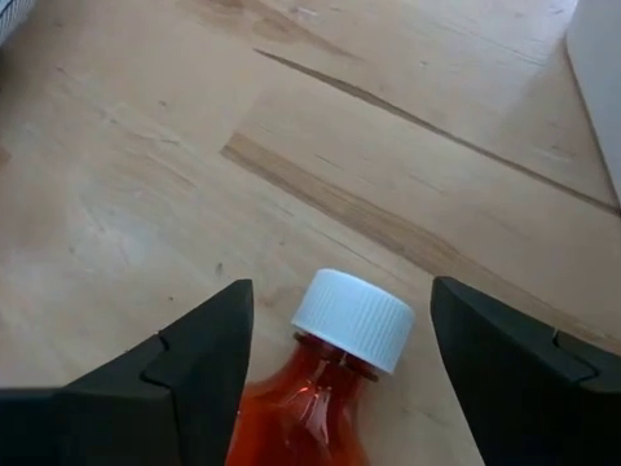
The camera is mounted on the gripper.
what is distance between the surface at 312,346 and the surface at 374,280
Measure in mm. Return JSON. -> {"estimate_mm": 37}
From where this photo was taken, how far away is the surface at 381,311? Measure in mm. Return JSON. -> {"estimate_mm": 109}
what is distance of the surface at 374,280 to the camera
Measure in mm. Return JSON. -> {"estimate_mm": 139}
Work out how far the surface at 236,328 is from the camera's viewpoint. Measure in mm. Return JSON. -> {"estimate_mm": 85}
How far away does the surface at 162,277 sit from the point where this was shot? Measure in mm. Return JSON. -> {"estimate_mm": 151}
